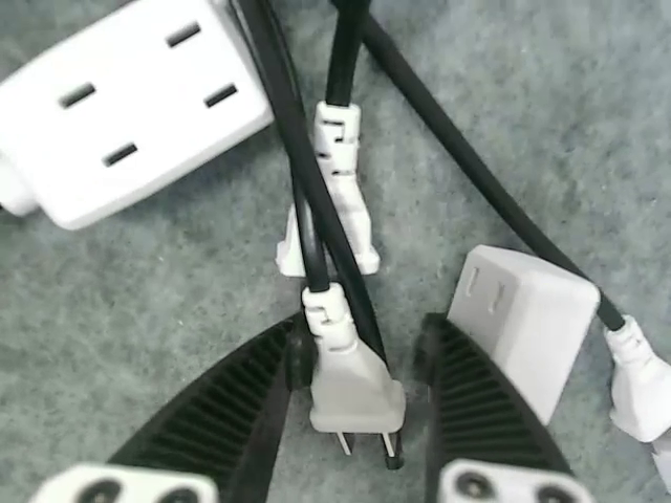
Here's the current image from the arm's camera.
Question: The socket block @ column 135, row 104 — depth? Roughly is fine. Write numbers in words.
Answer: One hundred one millimetres

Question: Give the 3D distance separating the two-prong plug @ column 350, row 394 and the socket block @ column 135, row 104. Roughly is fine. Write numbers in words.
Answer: Eighty-seven millimetres

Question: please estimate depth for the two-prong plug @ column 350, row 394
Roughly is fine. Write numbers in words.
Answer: One hundred twenty-six millimetres

